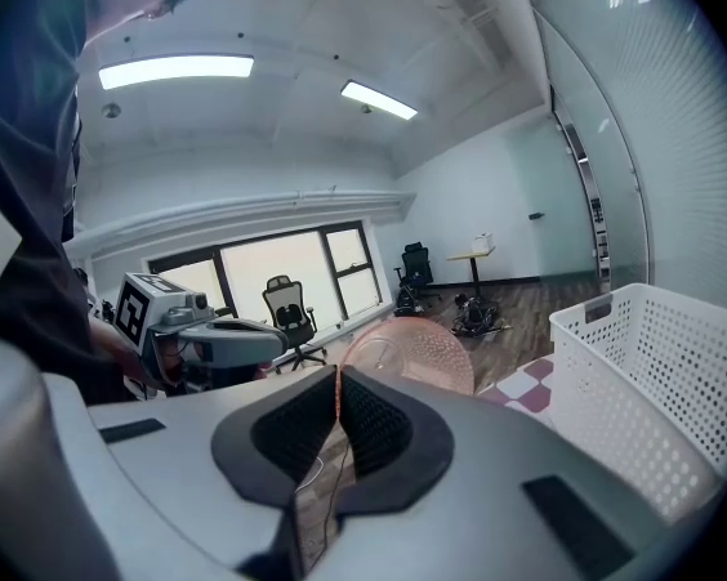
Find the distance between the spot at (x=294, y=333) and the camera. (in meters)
2.26 m, roughly.
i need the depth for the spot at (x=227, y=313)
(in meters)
Its depth is about 2.27 m.
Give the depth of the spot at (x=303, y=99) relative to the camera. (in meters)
It's 1.84 m away.
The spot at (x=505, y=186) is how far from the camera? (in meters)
That's 2.44 m.
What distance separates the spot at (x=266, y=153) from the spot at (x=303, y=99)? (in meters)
Best guess: 0.94 m.
